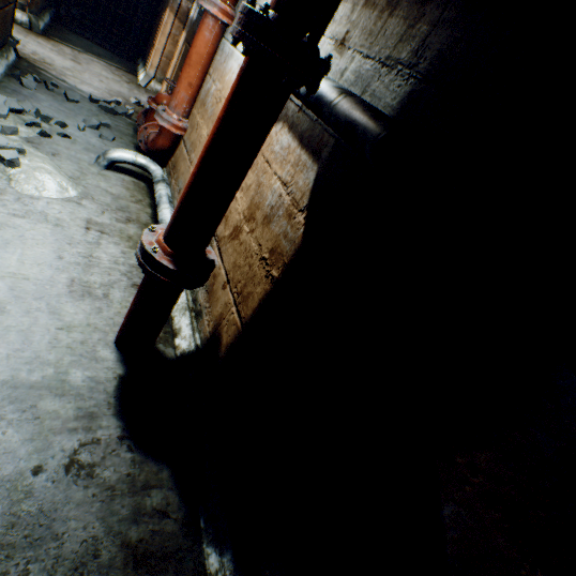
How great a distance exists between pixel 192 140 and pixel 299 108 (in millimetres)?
1752

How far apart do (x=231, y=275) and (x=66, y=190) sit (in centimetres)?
183

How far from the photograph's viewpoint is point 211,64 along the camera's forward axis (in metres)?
3.11

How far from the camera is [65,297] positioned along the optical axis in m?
2.08

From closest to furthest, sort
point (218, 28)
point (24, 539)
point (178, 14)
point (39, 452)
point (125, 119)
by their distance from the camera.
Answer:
point (24, 539) < point (39, 452) < point (218, 28) < point (125, 119) < point (178, 14)

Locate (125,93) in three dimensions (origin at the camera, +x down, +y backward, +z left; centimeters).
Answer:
(-315, -536, 263)

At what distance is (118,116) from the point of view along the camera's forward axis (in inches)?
178

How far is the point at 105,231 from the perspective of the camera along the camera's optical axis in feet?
8.86

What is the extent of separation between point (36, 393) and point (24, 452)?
10.7 inches

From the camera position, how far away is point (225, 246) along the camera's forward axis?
2.14 meters

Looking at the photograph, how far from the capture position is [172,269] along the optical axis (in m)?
1.59

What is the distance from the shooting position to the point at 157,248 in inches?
63.2

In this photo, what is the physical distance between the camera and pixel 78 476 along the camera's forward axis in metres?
1.50

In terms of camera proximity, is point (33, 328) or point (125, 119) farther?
point (125, 119)

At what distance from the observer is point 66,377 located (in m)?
1.76

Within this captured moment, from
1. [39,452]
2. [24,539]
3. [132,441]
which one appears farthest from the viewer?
[132,441]

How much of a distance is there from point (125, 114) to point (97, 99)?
36cm

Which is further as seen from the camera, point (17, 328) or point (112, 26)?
point (112, 26)

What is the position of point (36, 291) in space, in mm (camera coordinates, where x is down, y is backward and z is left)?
(15, -2004, 1470)

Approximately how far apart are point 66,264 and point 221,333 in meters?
1.19

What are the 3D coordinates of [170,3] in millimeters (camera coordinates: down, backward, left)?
(-4969, -5701, 2060)

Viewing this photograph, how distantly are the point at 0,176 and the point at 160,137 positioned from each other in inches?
55.2

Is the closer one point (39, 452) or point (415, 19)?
point (415, 19)
